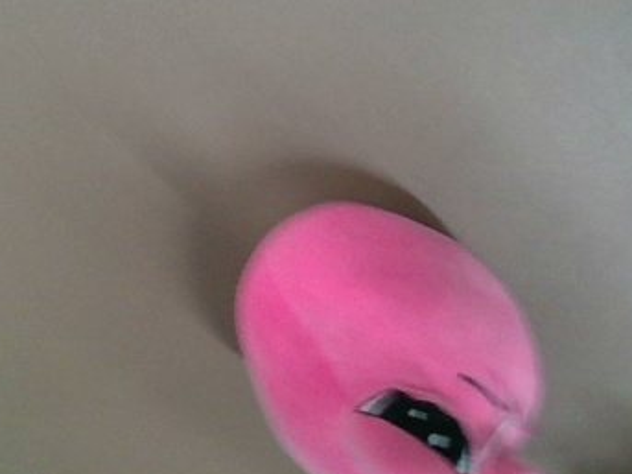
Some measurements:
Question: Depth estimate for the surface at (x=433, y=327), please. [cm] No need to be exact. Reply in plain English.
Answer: The estimated depth of the surface at (x=433, y=327) from the camera is 32 centimetres.

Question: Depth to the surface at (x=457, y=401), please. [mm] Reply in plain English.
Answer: The z-distance from the camera to the surface at (x=457, y=401) is 302 millimetres.

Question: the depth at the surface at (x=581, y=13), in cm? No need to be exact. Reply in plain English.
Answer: The depth of the surface at (x=581, y=13) is 37 centimetres.

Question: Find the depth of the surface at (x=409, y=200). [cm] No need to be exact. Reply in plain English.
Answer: Relative to the camera, the surface at (x=409, y=200) sits at a depth of 41 centimetres.

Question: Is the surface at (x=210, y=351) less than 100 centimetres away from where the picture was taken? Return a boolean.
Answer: True

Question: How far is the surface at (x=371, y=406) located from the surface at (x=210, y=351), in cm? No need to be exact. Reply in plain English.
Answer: The straight-line distance between the surface at (x=371, y=406) and the surface at (x=210, y=351) is 20 centimetres.

